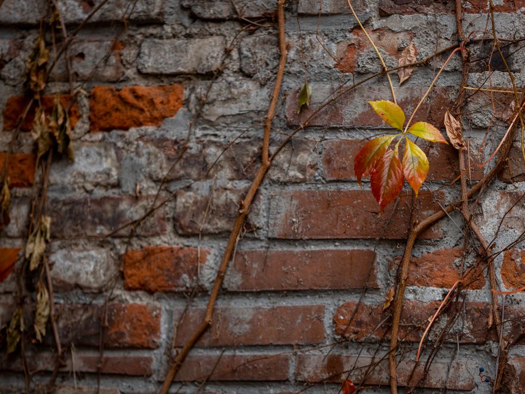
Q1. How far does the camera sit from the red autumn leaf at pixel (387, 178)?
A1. ~876 mm.

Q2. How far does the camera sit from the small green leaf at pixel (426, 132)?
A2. ~885 mm.

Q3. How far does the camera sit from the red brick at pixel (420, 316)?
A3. ~914 mm.

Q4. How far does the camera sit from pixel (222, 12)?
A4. ~965 mm.

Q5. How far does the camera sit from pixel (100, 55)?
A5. ~983 mm.

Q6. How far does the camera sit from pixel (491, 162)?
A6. ~927 mm.

